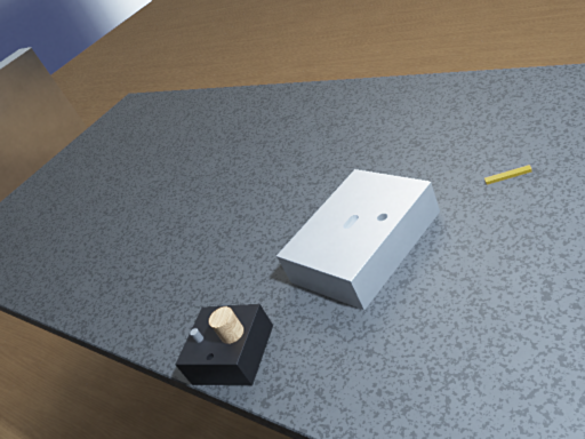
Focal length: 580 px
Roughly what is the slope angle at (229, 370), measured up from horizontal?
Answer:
90°
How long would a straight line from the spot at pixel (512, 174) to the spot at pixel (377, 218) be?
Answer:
0.218 meters
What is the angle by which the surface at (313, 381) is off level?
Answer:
0°
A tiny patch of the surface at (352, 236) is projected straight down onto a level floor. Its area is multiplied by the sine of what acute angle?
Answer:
90°
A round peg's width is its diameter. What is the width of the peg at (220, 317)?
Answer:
0.033 meters
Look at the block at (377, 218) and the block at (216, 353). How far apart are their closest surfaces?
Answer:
0.074 meters
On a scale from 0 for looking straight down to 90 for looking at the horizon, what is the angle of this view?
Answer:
55°
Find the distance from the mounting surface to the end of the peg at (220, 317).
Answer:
0.034 meters
